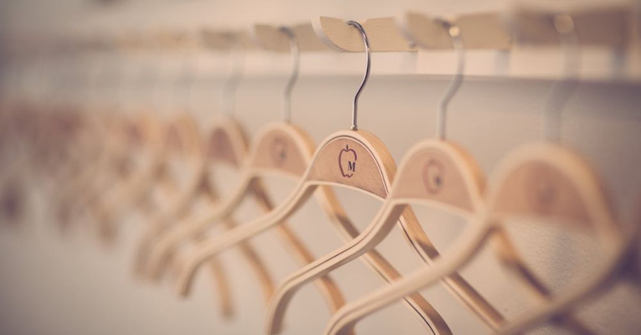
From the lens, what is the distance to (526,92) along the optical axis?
61 cm

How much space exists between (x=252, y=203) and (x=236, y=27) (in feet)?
1.13

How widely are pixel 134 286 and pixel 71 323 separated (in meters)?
0.30

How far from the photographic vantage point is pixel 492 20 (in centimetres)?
51

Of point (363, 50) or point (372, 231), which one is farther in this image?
point (363, 50)

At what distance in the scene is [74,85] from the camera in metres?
1.45

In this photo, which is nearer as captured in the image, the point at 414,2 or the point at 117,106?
the point at 414,2

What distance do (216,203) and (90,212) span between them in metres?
0.58

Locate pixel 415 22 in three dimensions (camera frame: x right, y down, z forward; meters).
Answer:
(0.09, -0.15, 0.51)

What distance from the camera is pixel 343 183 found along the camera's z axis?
57 cm

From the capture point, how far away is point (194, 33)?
0.88 metres

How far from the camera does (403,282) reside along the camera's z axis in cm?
48

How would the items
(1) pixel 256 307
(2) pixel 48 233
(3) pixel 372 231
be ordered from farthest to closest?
(2) pixel 48 233 > (1) pixel 256 307 > (3) pixel 372 231

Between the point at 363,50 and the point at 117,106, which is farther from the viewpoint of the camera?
the point at 117,106

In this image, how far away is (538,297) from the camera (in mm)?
431

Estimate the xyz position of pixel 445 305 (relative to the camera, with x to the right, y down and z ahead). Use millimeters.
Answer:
(178, 196, 723)

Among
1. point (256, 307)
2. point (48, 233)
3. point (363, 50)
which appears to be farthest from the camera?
point (48, 233)

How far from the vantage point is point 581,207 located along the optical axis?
1.24 feet

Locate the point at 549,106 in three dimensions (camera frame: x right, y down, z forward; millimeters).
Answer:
(238, -63, 526)

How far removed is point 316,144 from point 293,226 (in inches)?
6.5

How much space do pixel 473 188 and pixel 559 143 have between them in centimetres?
8

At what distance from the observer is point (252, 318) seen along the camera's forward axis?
1.03m

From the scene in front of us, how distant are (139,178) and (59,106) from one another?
524 mm
